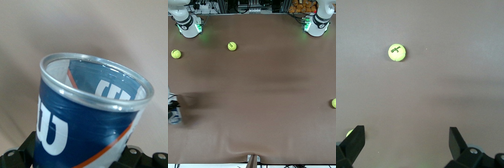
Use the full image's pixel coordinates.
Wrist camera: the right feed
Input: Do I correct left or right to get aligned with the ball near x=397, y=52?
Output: left
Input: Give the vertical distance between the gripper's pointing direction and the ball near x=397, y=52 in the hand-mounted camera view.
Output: up 13.5 centimetres
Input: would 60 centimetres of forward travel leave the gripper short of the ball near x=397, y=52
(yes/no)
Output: no
